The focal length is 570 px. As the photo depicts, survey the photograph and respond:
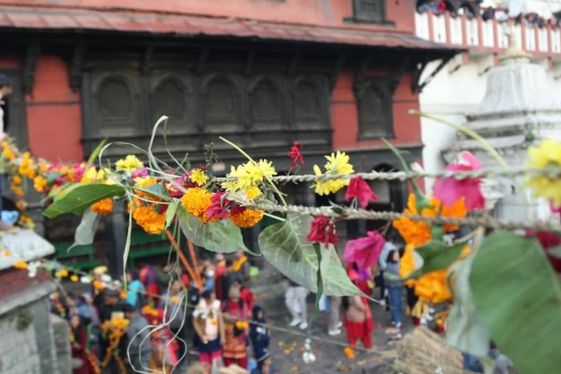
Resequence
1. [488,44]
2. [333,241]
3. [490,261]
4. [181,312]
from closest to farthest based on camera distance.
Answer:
[490,261]
[333,241]
[181,312]
[488,44]

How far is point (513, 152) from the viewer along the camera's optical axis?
54.8ft

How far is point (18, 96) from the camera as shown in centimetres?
1121

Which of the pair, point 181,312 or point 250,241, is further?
point 250,241

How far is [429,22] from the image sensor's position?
18478 mm

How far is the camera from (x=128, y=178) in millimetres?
2204

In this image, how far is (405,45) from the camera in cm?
1587

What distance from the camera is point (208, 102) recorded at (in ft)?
44.1

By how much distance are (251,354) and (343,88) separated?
26.8 feet

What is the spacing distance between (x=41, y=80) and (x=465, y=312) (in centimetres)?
1208

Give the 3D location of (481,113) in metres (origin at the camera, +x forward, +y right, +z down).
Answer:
(18.72, 6.30, -2.35)

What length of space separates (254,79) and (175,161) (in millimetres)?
12351

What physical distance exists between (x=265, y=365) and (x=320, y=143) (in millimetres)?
8522

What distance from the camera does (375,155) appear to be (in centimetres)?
1619

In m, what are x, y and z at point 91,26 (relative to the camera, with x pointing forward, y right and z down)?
(11.12, -3.84, -3.27)

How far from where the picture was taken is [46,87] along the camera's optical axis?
11.6m

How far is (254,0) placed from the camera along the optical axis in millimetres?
14950

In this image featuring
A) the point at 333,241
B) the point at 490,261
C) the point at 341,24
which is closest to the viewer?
the point at 490,261

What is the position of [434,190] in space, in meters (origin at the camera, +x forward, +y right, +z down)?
(1.07, 0.28, 0.01)

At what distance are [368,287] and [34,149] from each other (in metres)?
7.29

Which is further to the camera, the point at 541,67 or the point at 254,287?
the point at 541,67

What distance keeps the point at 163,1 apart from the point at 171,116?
288 centimetres

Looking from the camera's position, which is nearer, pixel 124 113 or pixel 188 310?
pixel 188 310
